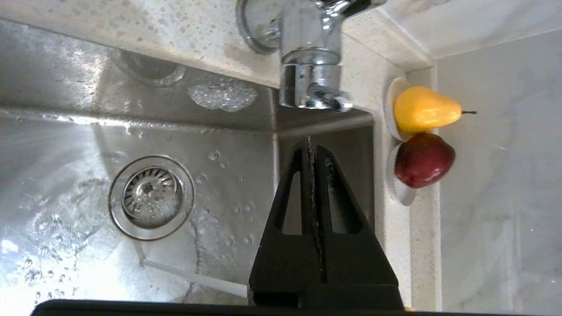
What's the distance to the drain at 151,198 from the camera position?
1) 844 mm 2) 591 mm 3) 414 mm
3)
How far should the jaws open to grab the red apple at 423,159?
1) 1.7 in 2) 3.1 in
2)
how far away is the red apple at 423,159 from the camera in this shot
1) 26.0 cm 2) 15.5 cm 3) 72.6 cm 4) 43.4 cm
4)
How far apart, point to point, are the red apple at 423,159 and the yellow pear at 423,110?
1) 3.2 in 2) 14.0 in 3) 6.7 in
1)
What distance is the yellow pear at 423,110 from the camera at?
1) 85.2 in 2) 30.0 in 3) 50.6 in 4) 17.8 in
4)
